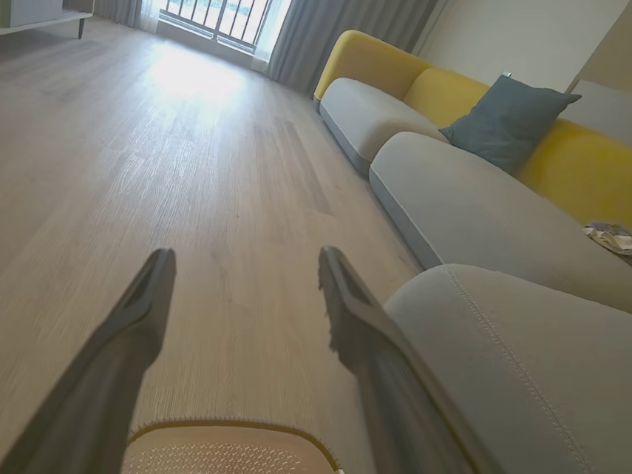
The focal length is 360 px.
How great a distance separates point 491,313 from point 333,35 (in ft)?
10.55

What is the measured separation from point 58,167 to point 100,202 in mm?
187

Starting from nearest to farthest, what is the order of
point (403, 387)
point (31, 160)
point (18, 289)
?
1. point (403, 387)
2. point (18, 289)
3. point (31, 160)

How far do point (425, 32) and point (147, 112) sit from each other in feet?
9.30

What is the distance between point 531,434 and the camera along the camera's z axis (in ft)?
1.52

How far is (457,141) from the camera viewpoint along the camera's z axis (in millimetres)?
1862

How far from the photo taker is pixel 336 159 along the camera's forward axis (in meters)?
2.01

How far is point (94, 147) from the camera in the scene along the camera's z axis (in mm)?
1078

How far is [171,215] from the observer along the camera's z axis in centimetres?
97.7

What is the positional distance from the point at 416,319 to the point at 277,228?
606mm

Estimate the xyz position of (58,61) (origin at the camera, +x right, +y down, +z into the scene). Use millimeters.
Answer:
(-1240, -853, 1525)

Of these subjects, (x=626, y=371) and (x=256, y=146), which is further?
(x=256, y=146)

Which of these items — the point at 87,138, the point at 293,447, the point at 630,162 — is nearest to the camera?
the point at 293,447

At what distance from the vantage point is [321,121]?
257.4 cm

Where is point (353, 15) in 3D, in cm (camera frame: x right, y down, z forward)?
(33.2, -194.0, 312.9)

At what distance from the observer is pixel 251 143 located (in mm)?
1671

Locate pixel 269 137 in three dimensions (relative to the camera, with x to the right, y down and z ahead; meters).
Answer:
(-0.243, -0.521, 1.859)

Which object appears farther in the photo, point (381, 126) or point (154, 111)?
point (381, 126)

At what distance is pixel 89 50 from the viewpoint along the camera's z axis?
1813 millimetres

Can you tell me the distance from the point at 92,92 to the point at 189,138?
48.1 centimetres

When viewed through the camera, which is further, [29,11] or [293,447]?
[29,11]

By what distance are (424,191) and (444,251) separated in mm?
275

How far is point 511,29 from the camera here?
2.45m
